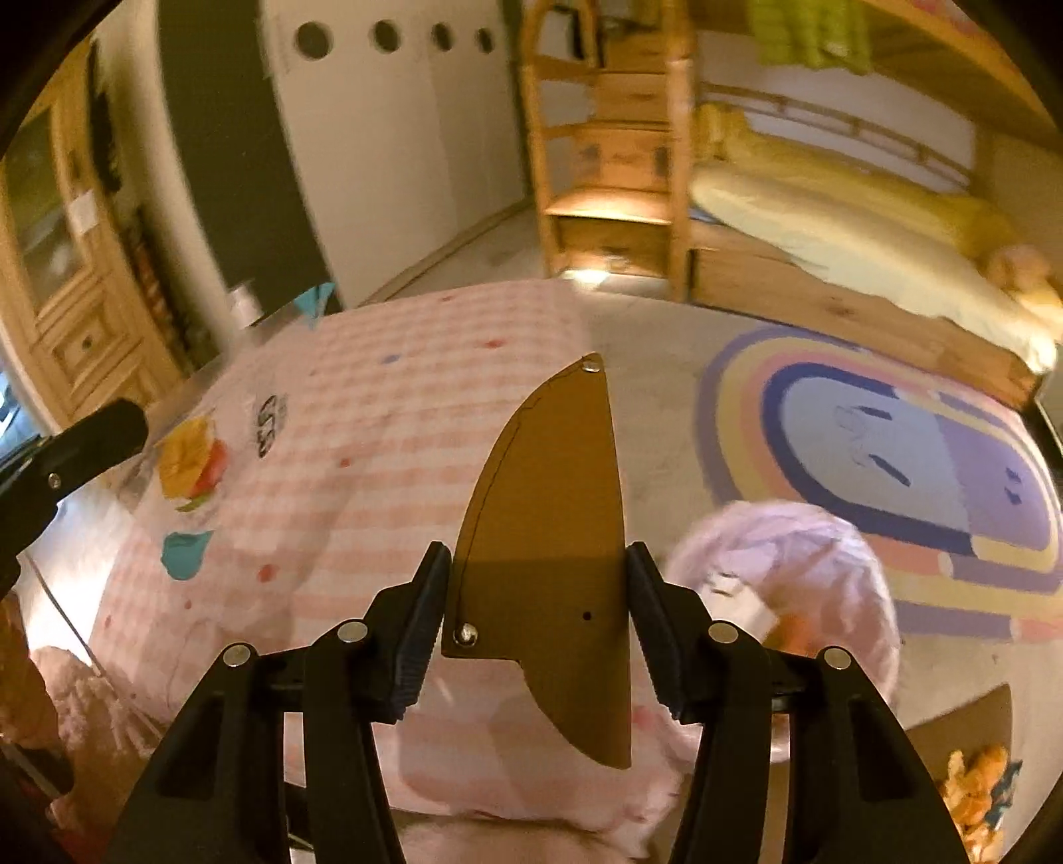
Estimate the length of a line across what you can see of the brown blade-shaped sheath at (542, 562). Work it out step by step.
Physical size: about 4.9 cm
Edge pixels: (453, 566), (623, 560)
Size in the image = sqrt((623 - 453)^2 + (566 - 560)^2) = 170 px
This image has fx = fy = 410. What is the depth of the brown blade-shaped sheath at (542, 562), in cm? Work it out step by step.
Distance = focal length * physical size / size in the image = 410 * 4.9 / 170 = 11.8 cm
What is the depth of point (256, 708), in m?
0.051
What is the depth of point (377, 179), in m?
1.196
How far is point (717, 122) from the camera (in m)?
1.229
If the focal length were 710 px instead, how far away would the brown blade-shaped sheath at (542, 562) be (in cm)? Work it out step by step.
Distance = focal length * physical size / size in the image = 710 * 4.9 / 170 = 20.5 cm
